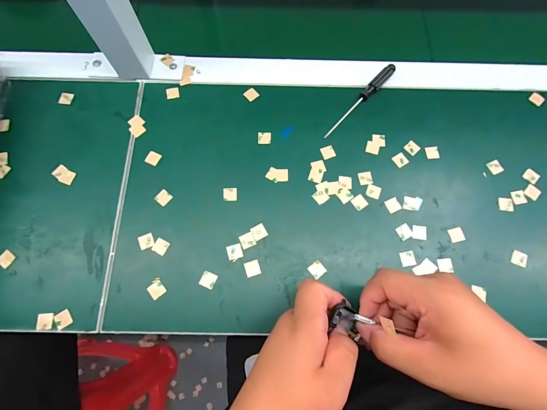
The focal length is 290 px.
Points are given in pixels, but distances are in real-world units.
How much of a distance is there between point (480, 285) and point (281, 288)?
214 millimetres

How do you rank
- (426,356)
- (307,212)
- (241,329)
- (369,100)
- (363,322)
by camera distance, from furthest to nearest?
(369,100) → (307,212) → (241,329) → (363,322) → (426,356)

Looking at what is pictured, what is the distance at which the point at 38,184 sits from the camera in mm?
334

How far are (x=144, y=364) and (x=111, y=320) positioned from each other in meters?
0.656

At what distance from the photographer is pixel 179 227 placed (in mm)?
321

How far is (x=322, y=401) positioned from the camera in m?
0.198

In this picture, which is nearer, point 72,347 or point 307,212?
point 307,212

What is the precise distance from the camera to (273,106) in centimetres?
36.6

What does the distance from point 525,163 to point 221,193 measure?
365 millimetres

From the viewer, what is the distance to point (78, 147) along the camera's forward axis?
346 mm

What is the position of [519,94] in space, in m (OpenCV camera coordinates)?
(0.321, -0.144, 0.377)

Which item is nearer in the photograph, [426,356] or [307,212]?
[426,356]

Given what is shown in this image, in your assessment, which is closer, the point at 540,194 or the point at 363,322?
the point at 363,322

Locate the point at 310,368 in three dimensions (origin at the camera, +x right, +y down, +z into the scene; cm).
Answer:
(2.7, 11.6, 20.5)

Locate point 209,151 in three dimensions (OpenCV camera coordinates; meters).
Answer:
(-0.077, -0.064, 0.349)

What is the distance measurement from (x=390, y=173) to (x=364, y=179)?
0.109 feet

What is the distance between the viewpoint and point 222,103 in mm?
369

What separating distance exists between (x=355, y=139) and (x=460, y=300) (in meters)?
0.212

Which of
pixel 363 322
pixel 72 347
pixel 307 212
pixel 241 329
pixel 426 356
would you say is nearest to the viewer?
pixel 426 356

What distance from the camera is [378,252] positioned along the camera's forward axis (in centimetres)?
31.7

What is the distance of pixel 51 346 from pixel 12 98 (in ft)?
1.341

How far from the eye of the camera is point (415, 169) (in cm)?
34.4

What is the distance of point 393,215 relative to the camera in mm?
328
